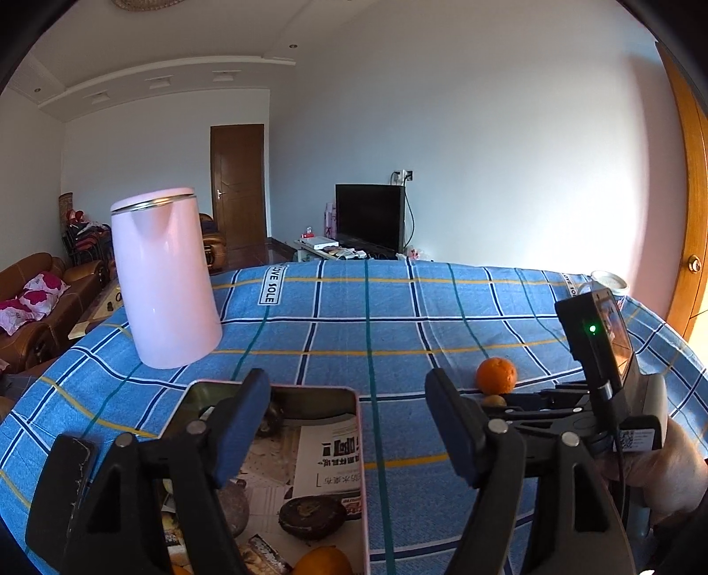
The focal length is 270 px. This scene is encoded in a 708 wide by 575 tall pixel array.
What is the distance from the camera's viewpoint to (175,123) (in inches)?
107.18

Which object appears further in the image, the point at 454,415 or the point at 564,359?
the point at 564,359

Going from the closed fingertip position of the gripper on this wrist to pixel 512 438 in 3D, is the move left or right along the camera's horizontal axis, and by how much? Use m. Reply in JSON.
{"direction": "right", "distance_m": 0.050}

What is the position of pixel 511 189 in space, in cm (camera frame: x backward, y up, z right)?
(-108.2, 56.8, 82.5)

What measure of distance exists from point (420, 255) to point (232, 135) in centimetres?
362.7

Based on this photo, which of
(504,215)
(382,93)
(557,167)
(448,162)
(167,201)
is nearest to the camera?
(167,201)

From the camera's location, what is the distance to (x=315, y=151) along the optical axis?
2567mm

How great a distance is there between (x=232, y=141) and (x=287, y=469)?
450.1cm

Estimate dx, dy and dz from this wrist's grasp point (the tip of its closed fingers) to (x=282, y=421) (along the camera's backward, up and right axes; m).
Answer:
(-0.082, -0.067, -0.054)

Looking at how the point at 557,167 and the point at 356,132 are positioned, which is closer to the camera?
the point at 557,167

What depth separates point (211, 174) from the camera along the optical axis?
341.8 cm

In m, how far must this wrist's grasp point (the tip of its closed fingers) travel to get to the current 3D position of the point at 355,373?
0.169

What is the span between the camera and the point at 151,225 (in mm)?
225

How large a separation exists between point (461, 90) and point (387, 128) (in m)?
0.676

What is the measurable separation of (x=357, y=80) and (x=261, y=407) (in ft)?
8.270

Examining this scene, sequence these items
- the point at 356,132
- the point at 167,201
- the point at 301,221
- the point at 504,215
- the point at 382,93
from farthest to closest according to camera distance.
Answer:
1. the point at 301,221
2. the point at 356,132
3. the point at 382,93
4. the point at 504,215
5. the point at 167,201

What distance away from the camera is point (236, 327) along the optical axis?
384 millimetres

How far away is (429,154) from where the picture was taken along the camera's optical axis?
1445 mm

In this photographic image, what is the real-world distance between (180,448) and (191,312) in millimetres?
276

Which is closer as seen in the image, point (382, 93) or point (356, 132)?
point (382, 93)

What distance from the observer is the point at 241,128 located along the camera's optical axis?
11.091 feet

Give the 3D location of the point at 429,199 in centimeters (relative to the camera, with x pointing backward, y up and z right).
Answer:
(-155.6, 64.9, 51.8)

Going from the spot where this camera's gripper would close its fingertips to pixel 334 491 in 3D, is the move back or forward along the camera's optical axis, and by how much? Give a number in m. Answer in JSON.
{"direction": "forward", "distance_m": 0.031}

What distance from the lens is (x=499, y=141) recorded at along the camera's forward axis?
1035 millimetres

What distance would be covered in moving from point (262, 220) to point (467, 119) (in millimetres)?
3713

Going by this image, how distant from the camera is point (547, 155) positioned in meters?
0.852

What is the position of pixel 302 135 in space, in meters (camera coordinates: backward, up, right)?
(-2.718, 1.973, -0.518)
